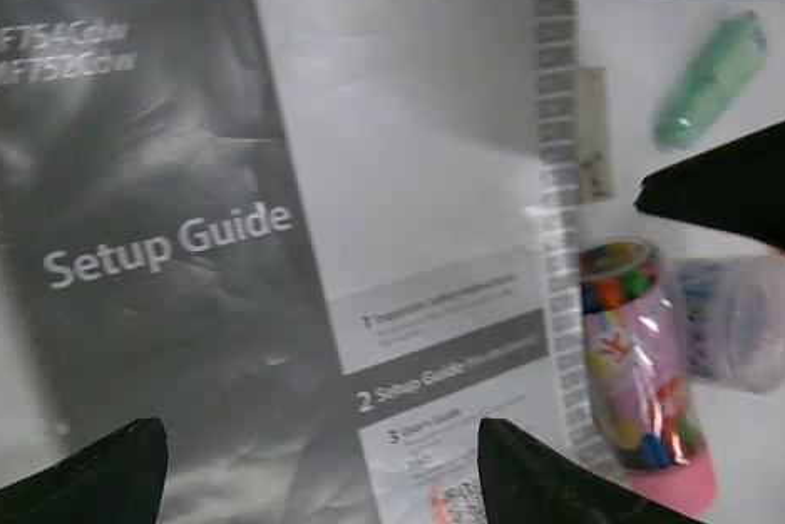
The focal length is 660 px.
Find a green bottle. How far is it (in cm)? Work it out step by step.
Pixel: (730, 59)
Edges: (689, 65), (732, 100)
Span in pixels = sqrt((732 - 689)^2 + (100 - 65)^2) = 55 px
Actual span ≈ 2.6 cm
Distance = focal length * actual span / span in pixels = 660 * 2.6 / 55 = 31.2 cm
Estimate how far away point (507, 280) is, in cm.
23.3
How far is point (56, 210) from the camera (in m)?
0.18
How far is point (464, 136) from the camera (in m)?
0.22
